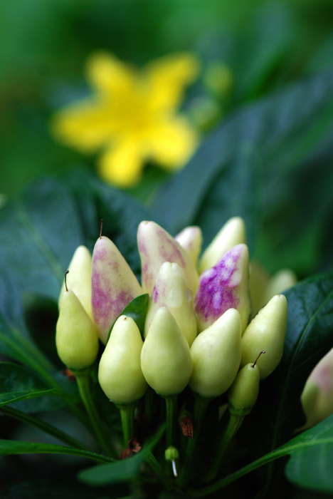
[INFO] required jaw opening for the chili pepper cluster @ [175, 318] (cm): 6.2
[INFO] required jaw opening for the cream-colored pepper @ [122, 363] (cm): 1.1
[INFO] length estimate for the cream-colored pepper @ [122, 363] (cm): 2.3
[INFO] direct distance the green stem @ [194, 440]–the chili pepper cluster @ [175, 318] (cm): 3.6
